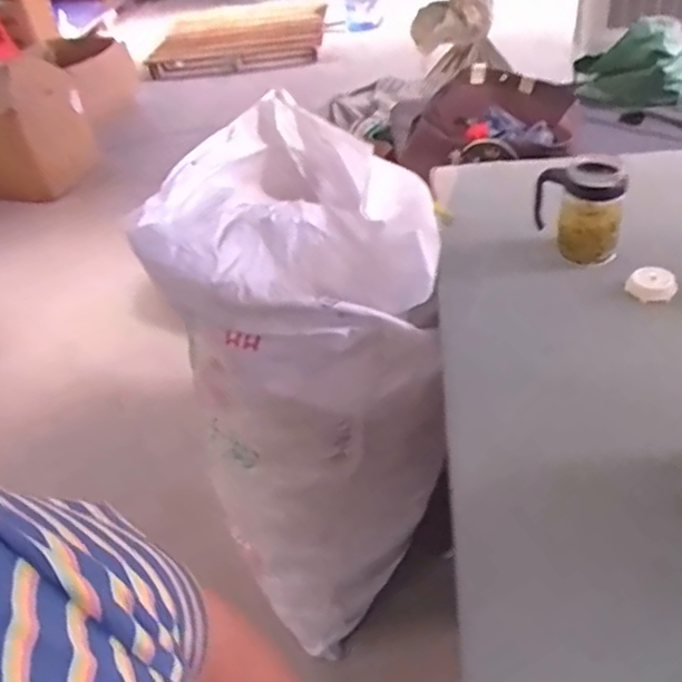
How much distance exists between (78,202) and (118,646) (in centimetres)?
248.9

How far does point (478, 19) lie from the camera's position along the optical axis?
7.171 ft

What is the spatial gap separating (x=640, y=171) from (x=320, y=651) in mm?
1014

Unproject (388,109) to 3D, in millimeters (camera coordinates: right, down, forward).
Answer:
(146, -713, 2030)

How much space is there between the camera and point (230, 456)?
1.094 metres

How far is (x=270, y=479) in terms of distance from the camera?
1076 millimetres

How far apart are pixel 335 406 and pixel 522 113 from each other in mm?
771

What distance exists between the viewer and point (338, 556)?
3.830 ft

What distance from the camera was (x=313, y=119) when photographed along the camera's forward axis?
1066mm

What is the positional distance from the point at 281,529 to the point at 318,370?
400 millimetres

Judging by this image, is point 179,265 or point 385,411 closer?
point 179,265

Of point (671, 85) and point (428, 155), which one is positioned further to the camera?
point (671, 85)

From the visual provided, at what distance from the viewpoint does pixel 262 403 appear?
95.0 centimetres

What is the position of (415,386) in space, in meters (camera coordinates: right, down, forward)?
(0.106, 0.065, 0.945)

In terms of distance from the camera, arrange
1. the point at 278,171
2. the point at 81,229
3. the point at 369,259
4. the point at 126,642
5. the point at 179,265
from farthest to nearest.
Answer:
the point at 81,229, the point at 278,171, the point at 369,259, the point at 179,265, the point at 126,642

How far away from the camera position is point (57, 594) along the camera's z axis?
0.247m

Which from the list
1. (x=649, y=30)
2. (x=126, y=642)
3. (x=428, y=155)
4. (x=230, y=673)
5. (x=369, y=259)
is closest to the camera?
(x=126, y=642)

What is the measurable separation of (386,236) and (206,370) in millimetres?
327

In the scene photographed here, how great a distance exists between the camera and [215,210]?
3.096 ft

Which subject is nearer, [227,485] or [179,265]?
[179,265]

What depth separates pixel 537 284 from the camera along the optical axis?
0.908 m

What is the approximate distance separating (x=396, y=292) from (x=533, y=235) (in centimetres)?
22.5

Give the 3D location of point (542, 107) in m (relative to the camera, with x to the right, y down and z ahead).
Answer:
(0.406, -0.471, 1.328)
